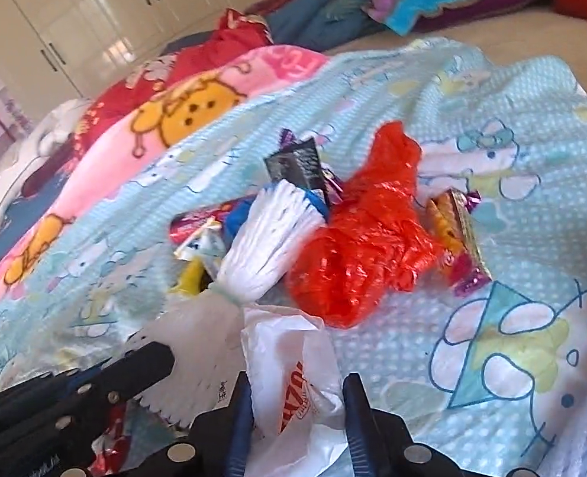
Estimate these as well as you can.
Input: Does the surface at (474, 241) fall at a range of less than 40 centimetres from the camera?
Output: Yes.
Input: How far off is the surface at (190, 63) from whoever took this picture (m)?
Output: The depth is 0.745 metres.
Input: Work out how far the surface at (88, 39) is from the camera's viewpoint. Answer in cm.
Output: The depth is 199.4 centimetres.
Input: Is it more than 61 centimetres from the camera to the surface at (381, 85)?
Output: No.
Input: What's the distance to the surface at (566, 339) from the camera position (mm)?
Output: The camera is 123 millimetres from the surface at (566, 339).
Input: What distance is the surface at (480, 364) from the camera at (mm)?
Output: I'd estimate 134 millimetres.
